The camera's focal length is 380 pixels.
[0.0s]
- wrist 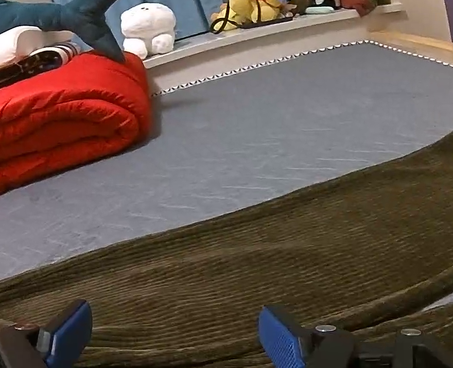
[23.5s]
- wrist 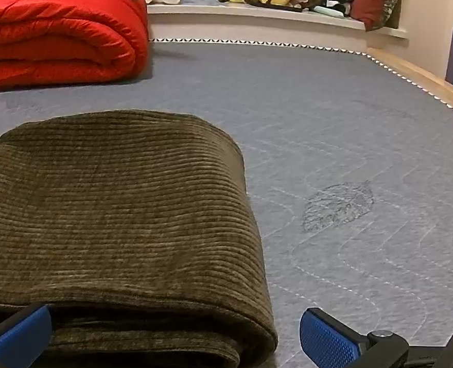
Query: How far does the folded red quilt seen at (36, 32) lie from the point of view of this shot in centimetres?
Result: 80.2
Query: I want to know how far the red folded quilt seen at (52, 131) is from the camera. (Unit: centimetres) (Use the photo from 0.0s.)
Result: 91.7
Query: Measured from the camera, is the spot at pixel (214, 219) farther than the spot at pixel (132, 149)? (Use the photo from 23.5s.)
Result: no
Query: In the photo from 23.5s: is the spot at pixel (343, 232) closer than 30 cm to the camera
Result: no
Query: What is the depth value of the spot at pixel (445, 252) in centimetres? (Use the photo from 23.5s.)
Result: 41.1
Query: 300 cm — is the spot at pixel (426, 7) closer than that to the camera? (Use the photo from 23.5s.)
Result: yes
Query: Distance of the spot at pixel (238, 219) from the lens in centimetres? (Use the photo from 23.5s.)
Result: 31.9
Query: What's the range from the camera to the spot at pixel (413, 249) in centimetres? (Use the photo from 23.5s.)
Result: 41.2
